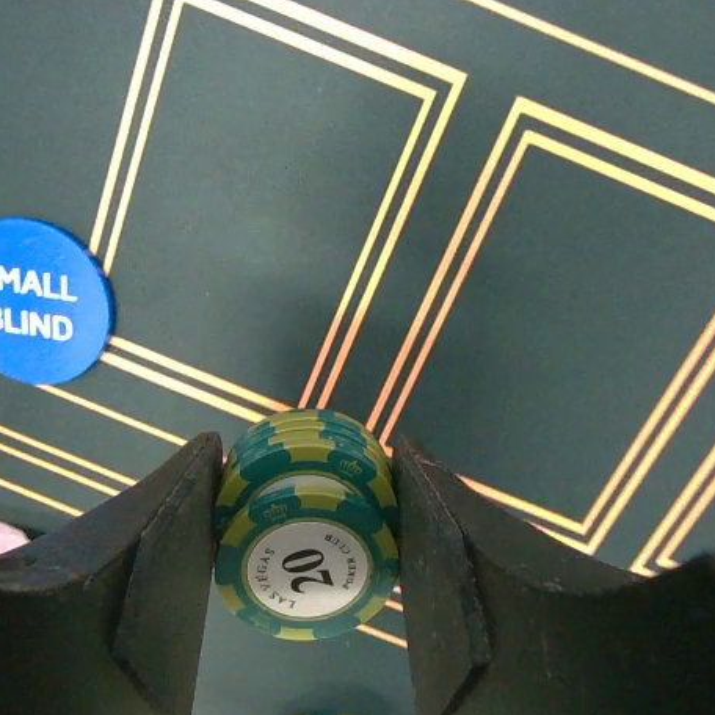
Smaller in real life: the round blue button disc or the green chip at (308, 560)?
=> The green chip
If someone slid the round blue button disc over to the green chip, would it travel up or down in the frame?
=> Down
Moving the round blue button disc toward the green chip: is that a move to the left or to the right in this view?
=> Right
